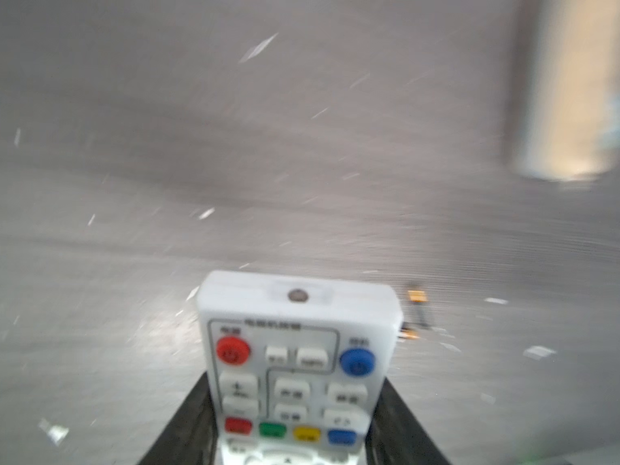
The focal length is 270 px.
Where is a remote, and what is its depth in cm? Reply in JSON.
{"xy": [299, 338], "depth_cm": 6.4}
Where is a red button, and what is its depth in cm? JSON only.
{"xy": [232, 348], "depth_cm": 6.5}
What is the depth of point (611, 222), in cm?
35.6
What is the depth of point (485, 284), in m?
0.301
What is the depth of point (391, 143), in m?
0.241
